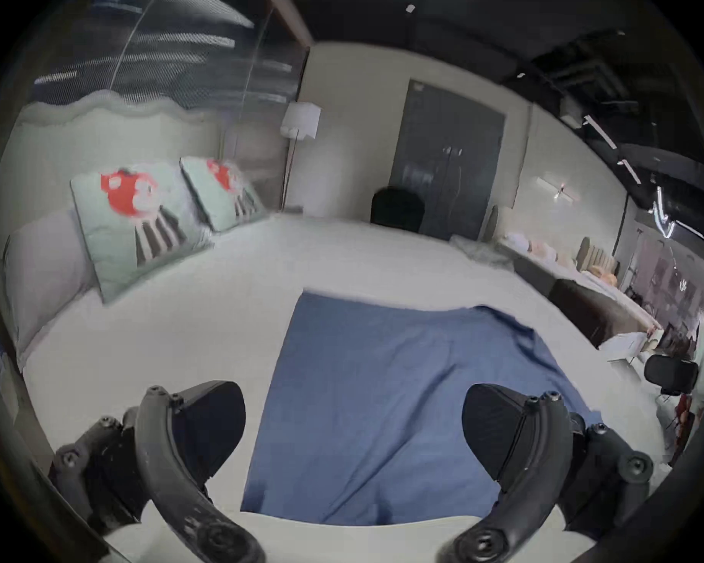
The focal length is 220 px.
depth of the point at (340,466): 17.7 centimeters.
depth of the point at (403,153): 238.4 centimeters.
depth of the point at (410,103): 206.4 centimeters.
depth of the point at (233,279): 49.0 centimeters.
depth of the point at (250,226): 91.0 centimeters.
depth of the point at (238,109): 121.7 centimeters.
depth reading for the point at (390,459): 18.9 centimeters.
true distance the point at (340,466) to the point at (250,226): 97.2 centimeters.
